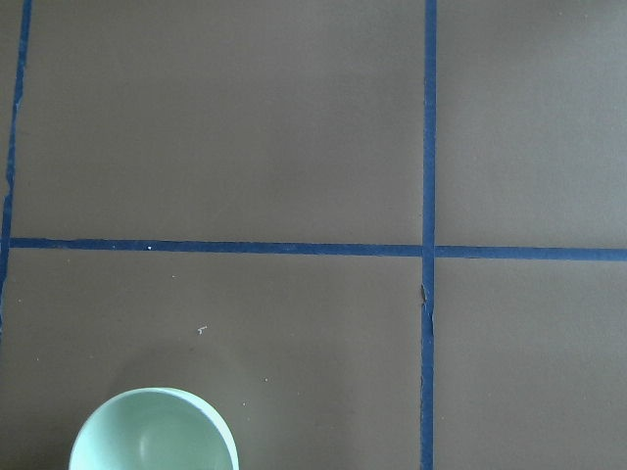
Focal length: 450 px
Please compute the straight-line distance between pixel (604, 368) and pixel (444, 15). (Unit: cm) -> 33.0 cm.
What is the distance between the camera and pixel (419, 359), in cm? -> 38.4 cm.
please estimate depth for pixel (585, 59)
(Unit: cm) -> 38.6 cm.
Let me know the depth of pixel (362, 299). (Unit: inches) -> 15.5 in.
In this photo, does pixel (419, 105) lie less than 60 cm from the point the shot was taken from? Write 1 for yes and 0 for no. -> 1
